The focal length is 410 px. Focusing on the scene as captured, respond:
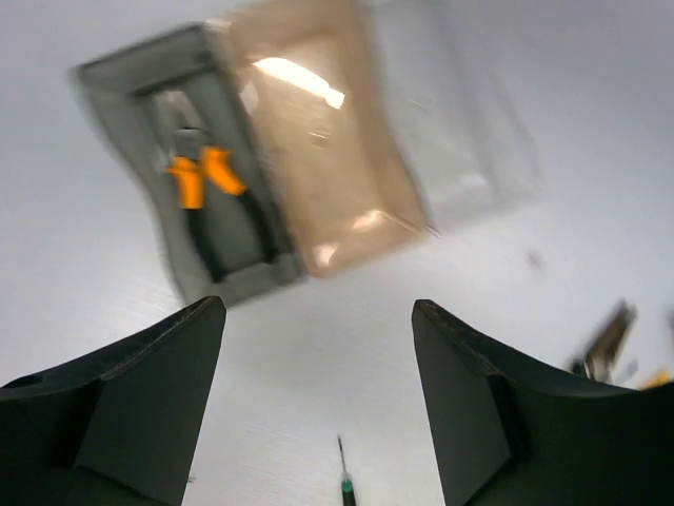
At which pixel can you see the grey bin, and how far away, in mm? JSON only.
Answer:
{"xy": [138, 127], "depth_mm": 288}

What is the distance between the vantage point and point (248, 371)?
0.344m

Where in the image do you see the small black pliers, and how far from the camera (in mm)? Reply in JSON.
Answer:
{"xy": [198, 182], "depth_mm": 292}

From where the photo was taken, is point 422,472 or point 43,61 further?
point 422,472

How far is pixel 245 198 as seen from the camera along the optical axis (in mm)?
307

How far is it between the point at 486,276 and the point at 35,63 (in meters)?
0.366

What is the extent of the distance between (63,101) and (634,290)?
0.479 m

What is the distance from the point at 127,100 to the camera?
11.11 inches

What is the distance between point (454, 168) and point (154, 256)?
0.789 ft

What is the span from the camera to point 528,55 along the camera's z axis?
0.995 feet

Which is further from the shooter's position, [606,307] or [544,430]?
[606,307]

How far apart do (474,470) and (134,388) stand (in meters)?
0.074

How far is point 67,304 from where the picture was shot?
1.038 feet

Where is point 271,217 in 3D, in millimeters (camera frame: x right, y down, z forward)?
(-47, -32, 313)

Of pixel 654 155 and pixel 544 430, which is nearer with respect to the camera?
pixel 544 430

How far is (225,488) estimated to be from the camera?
0.370 metres

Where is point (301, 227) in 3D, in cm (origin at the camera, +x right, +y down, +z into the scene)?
(-2.4, -2.5, 31.6)

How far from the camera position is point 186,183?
0.288 meters

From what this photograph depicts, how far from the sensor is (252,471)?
1.207 ft
